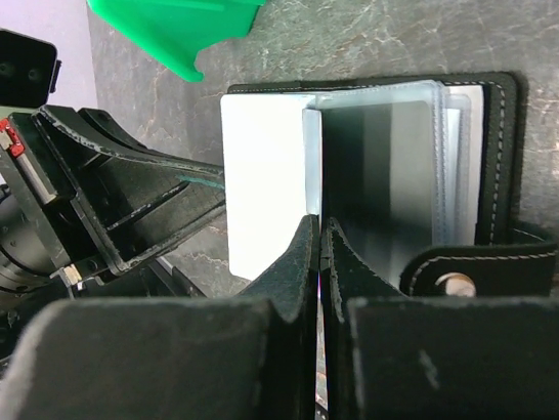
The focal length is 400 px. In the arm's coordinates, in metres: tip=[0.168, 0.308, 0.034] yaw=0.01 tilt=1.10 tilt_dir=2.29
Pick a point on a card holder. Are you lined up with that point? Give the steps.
Card holder: at (513, 254)
Where the gripper would land if lowered vertically: (345, 221)
Gap right in the picture ≈ 0.067 m
Gap up in the picture ≈ 0.004 m
Picture right, in the arm's axes = (cos(yaw), sin(yaw)) = (cos(0.01), sin(0.01)) = (1.000, 0.010)
Picture up, in the arm's axes = (-sin(yaw), cos(yaw)) = (-0.010, 1.000)
Move = gap right × picture right + gap up × picture up = 0.067 × (1.000, 0.010) + 0.004 × (-0.010, 1.000) = (0.067, 0.005) m
New position = tip + move = (0.168, 0.308) + (0.067, 0.005) = (0.235, 0.313) m
Length of the move = √(0.067² + 0.005²) = 0.067 m
Lined up (within 0.02 m)? 0.067 ≥ 0.02, so no
